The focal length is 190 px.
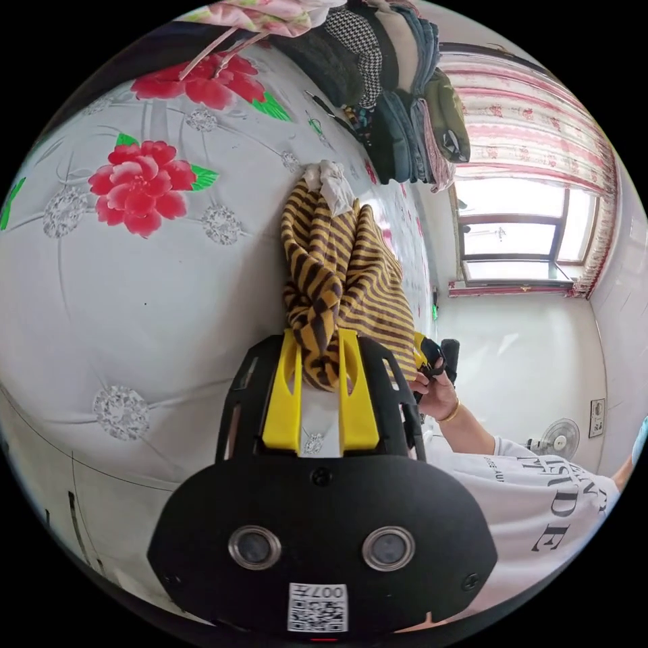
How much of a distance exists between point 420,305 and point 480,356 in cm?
200.4

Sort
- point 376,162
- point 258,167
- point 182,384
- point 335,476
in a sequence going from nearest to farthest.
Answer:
point 335,476 → point 182,384 → point 258,167 → point 376,162

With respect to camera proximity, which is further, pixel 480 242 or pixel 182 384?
pixel 480 242

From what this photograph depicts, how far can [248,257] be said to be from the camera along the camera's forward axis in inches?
7.02

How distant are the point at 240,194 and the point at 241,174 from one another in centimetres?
3.0

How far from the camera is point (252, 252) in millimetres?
182

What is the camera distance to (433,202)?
1.77 m

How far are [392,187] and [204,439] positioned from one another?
48.22 inches

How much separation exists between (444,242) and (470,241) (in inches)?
24.84

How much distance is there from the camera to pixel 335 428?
30.3cm

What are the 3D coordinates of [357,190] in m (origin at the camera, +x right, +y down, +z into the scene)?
(0.081, -0.372, 0.428)

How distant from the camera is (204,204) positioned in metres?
0.13

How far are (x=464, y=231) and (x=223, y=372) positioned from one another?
129.46 inches

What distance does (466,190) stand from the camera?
162.1cm

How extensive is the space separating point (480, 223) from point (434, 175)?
7.953 ft

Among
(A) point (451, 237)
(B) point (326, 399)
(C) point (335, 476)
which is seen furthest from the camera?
(A) point (451, 237)

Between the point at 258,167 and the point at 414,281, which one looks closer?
the point at 258,167

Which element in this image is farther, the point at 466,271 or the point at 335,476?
the point at 466,271

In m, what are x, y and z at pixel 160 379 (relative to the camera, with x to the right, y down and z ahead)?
(-0.122, 0.037, 0.104)

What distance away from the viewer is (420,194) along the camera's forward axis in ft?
5.70

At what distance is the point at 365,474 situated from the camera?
47 mm

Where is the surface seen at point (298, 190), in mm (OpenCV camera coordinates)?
(-40, -194, 224)

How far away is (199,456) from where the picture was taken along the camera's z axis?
12.2 cm
